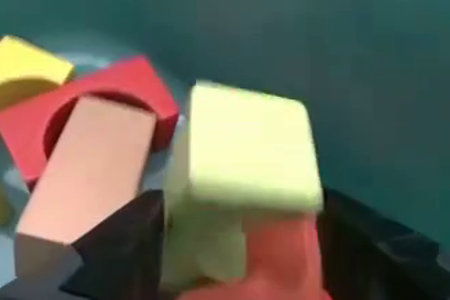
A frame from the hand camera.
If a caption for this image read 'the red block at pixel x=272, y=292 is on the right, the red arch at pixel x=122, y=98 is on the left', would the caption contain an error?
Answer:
No.
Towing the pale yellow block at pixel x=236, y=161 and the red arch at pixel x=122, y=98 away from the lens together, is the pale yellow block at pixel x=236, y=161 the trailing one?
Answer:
Yes.
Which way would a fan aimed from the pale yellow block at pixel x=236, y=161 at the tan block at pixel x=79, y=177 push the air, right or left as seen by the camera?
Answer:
Left.
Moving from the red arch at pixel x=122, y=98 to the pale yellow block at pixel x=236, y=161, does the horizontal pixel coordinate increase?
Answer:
Yes.
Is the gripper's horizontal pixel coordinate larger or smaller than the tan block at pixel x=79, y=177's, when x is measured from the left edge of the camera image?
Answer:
Larger.
